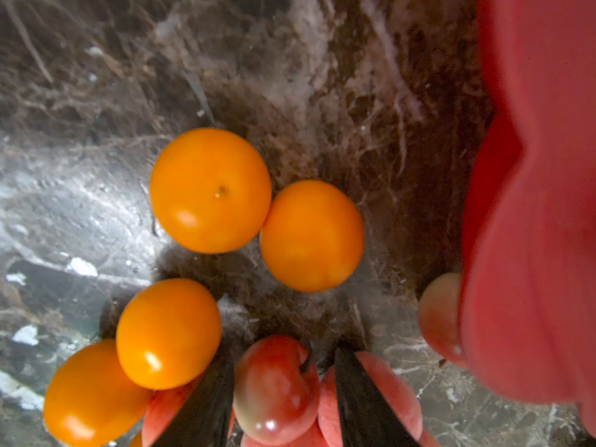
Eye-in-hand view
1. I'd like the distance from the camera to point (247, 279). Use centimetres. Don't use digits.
ten centimetres
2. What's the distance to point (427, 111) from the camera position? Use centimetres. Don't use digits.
nine centimetres
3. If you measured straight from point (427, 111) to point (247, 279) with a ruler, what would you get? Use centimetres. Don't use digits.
nine centimetres
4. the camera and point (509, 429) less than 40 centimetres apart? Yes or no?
yes
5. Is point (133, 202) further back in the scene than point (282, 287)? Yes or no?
no
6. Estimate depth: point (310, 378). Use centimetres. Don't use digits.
nine centimetres
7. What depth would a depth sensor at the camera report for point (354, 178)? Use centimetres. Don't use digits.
ten centimetres
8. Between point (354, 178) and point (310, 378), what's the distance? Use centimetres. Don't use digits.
seven centimetres
